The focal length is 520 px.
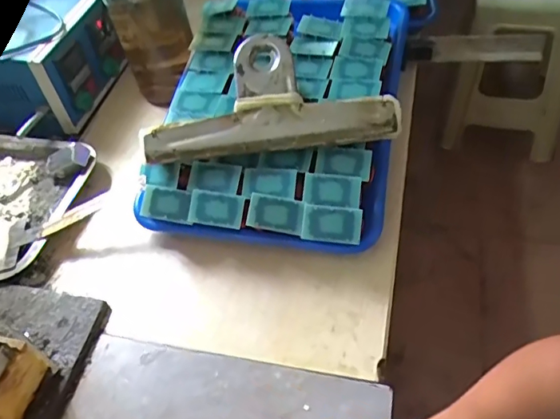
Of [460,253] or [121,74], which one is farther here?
[460,253]

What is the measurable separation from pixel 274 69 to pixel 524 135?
46.70 inches

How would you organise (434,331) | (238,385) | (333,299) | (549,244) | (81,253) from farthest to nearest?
1. (434,331)
2. (549,244)
3. (81,253)
4. (333,299)
5. (238,385)

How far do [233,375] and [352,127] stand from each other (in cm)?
23.5

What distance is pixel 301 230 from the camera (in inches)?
17.91

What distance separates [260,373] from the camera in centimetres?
42.0

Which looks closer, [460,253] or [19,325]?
[19,325]

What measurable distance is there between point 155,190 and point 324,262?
0.17 metres

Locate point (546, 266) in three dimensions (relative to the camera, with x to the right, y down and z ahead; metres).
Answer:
(0.732, 0.158, 1.448)

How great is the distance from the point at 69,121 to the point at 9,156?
0.09 m

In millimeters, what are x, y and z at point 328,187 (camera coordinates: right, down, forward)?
(43, -19, 461)

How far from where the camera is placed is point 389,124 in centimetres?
46.0

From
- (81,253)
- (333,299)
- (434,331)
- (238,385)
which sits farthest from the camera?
(434,331)

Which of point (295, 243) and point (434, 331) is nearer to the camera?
point (295, 243)

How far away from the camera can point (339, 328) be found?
0.45m

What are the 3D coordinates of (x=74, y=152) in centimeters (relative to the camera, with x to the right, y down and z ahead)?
(-22.3, -6.2, 56.4)

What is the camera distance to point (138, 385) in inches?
17.08

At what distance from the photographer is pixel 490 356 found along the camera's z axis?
1607 mm

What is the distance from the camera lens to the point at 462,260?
148.1cm

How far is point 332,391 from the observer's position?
0.40m

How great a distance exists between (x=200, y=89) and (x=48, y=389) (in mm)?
317

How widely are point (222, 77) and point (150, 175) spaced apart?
132mm

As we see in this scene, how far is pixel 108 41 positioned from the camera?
65.8cm
